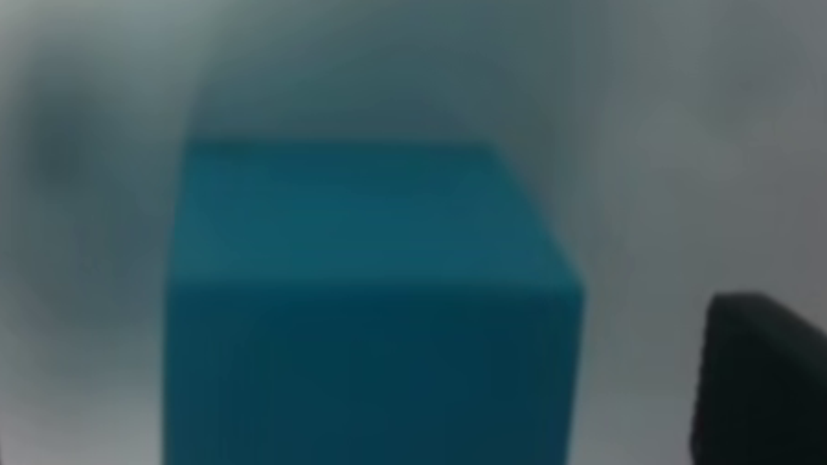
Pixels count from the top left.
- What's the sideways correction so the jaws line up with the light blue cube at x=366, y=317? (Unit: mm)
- right 3 mm
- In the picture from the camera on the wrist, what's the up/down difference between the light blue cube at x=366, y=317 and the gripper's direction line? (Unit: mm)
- up 13 mm
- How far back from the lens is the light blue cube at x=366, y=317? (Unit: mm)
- approx. 106 mm
